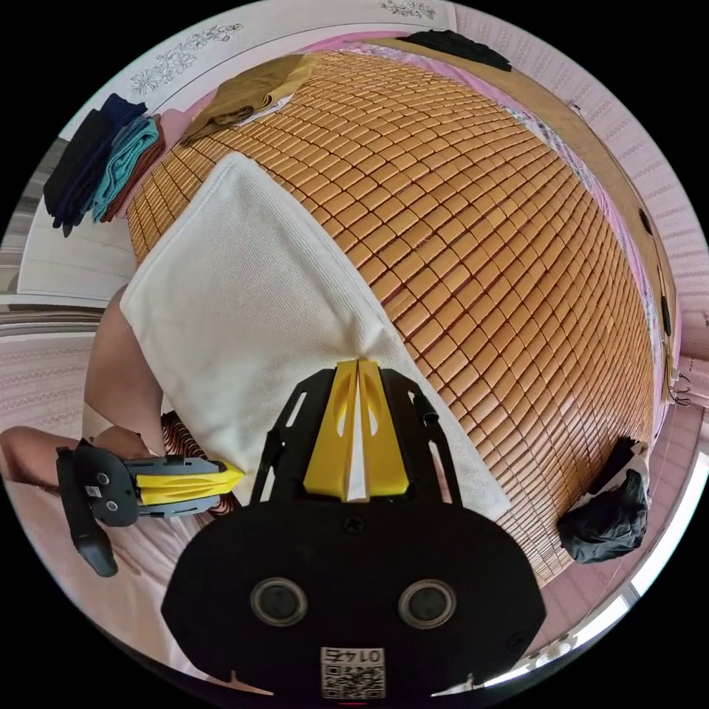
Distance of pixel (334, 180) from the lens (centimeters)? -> 22.0 centimeters
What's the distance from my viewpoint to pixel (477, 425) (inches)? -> 9.5 inches
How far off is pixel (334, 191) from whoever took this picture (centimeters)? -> 22.2 centimeters
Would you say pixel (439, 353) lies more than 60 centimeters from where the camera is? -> No
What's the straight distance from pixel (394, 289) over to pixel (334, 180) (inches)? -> 7.1 inches
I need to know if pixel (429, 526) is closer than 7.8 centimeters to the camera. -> Yes
